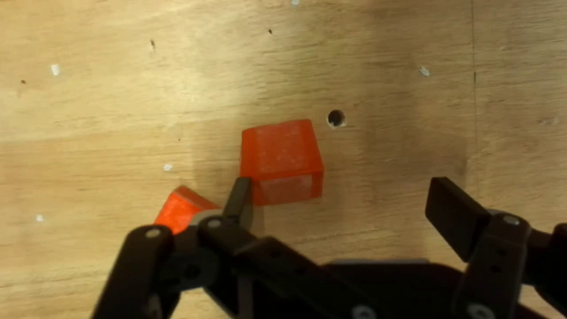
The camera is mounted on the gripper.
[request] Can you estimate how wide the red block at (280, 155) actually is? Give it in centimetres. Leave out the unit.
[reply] 4.0
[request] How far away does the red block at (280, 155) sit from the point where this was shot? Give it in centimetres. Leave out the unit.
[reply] 16.2
